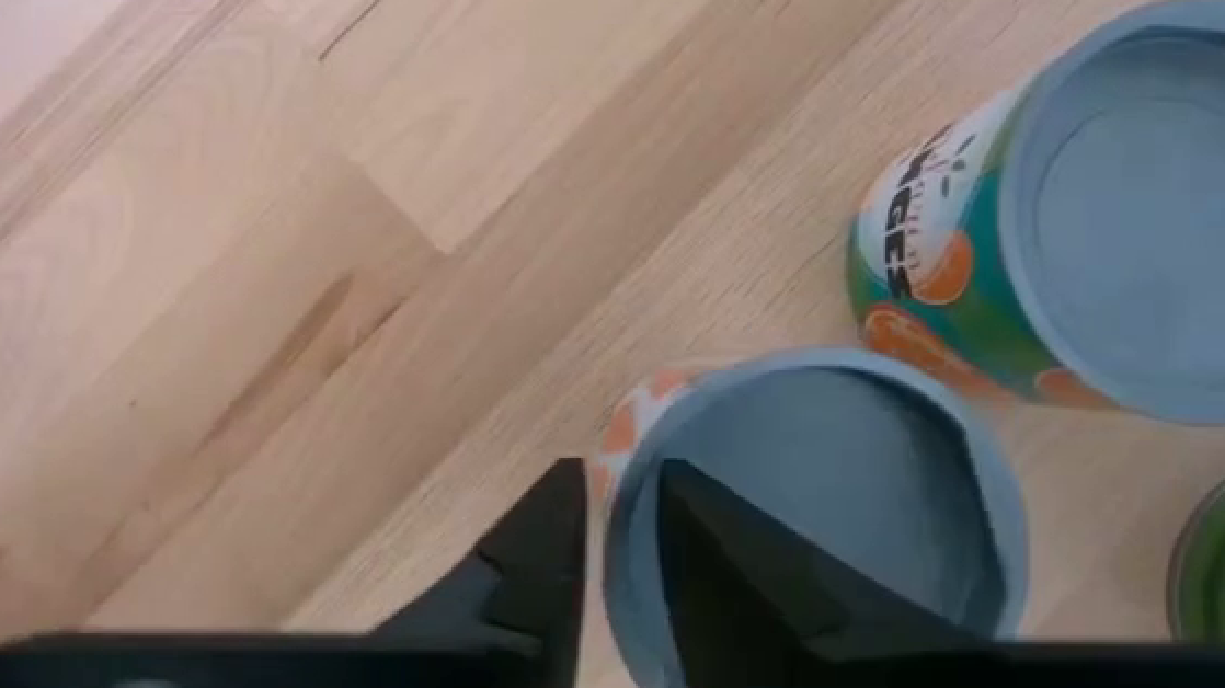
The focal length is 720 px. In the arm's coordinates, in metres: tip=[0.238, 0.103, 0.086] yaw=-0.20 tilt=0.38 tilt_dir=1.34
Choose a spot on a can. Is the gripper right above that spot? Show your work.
Can: at (1052, 268)
Spot straight below the gripper: (622, 499)
Error right in the image: about 0.070 m
Error up in the image: about 0.037 m
Image right, in the arm's axes = (cos(yaw), sin(yaw)) = (cos(-0.20), sin(-0.20)) = (0.980, -0.199)
Image up, in the arm's axes = (-sin(yaw), cos(yaw)) = (0.199, 0.980)
Move = error right * image right + error up * image up = 0.070 * (0.980, -0.199) + 0.037 * (0.199, 0.980) = (0.076, 0.022) m
Target = tip + move = (0.238, 0.103) + (0.076, 0.022) = (0.314, 0.125) m
Length of the move = sqrt(0.076^2 + 0.022^2) = 0.079 m
Lined up (within 0.02 m)? 0.079 >= 0.02, so no
